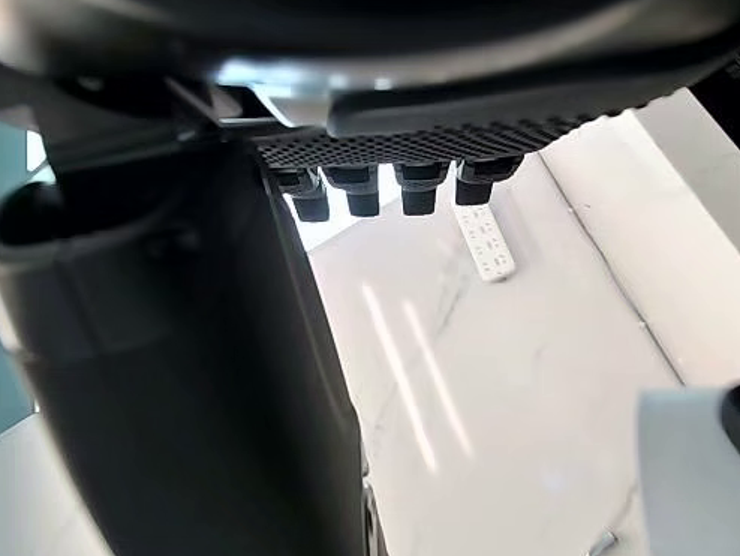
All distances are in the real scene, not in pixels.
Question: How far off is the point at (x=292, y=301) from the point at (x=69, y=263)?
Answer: Approx. 2.7 cm.

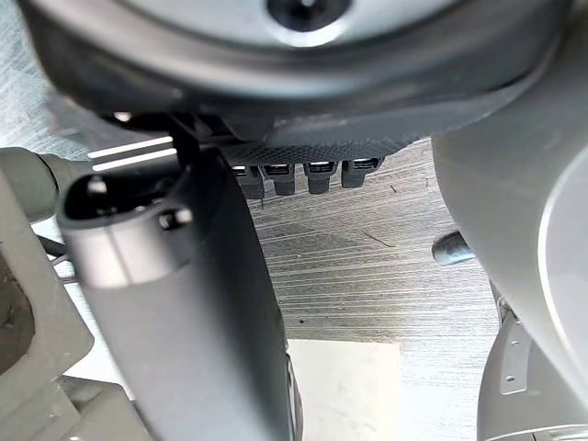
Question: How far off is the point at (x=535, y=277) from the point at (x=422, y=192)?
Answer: Approx. 54.2 cm.

